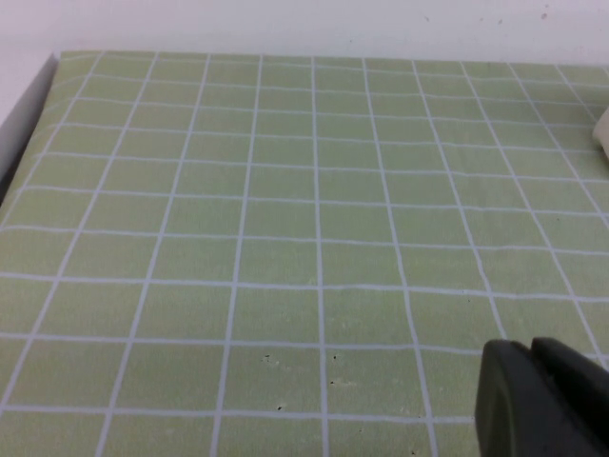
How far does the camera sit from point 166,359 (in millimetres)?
288

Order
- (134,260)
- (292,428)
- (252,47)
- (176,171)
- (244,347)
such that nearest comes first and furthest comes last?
(292,428)
(244,347)
(134,260)
(176,171)
(252,47)

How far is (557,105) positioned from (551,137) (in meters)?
0.06

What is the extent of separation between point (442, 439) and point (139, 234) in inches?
8.30

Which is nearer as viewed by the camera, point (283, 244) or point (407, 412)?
point (407, 412)

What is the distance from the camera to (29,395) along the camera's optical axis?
26.9cm

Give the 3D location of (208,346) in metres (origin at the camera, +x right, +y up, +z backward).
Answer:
(-0.047, -0.056, -0.296)

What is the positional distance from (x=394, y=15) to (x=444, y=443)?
16.95 inches

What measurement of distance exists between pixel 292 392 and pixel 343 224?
0.13 meters

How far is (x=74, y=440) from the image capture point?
254 millimetres

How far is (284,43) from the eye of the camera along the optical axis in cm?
57.4

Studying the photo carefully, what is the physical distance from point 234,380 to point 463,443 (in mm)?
110

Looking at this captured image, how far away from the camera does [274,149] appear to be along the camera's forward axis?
1.440 ft

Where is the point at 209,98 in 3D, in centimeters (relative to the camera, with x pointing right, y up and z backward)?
(-7.8, 11.8, -49.3)

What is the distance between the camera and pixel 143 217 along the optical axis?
37.0 cm

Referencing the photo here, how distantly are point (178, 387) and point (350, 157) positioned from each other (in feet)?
0.75

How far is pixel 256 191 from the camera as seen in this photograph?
0.40 meters

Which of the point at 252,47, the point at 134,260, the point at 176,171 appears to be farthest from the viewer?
the point at 252,47

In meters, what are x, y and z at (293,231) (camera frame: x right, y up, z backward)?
(-0.005, 0.003, -0.368)

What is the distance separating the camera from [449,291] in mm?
334

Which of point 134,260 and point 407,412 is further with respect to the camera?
point 134,260

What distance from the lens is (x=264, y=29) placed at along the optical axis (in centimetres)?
56.3

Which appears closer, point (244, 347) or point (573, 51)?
point (244, 347)
